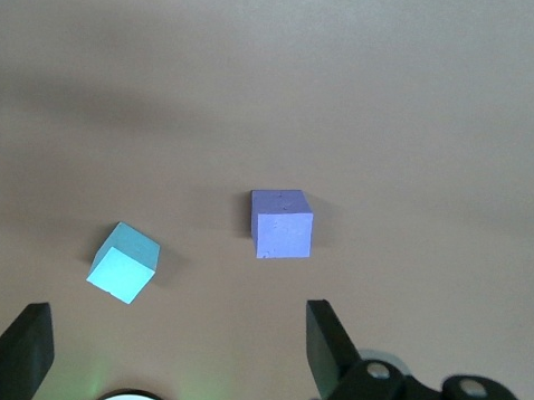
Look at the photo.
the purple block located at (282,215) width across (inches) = 3
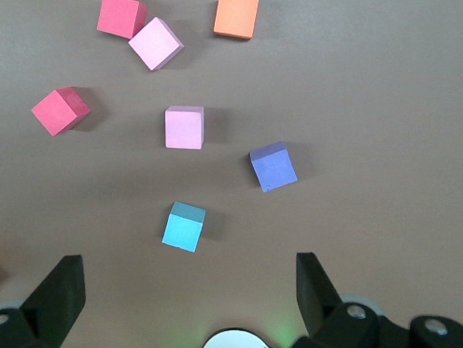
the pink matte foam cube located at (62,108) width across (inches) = 3
